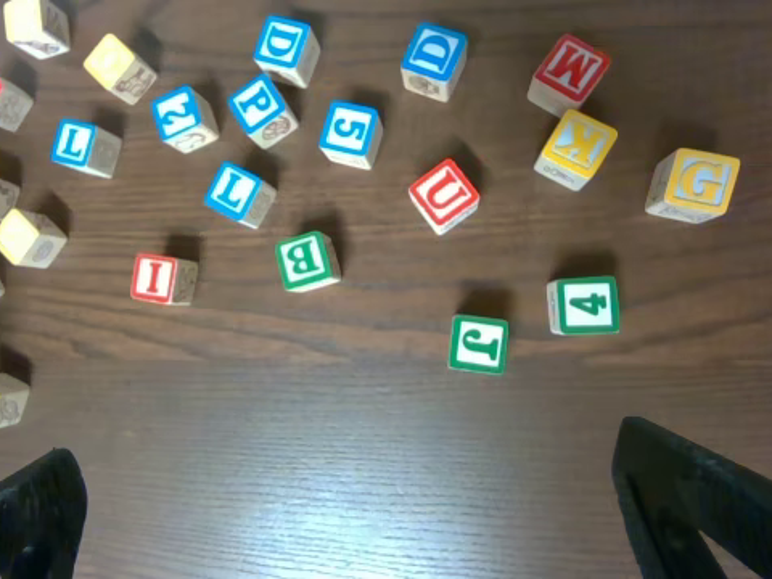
horizontal and vertical end effector correction for the blue-lettered cube seen at <438, 49>	right by 0.061 m and up by 0.071 m
TCP correction for the yellow-faced cube seen at <578, 147>	right by 0.134 m and up by 0.023 m
fingertip plane to the blue-lettered cube seen at <438, 49>	0.261 m
the red-lettered cube seen at <444, 195> distance from lens	0.298 m
remaining stroke from the gripper tips to the yellow-faced cube seen at <578, 147>	0.219 m
L/R offset from the fingertips to the red-lettered cube seen at <444, 195>	right by 0.063 m
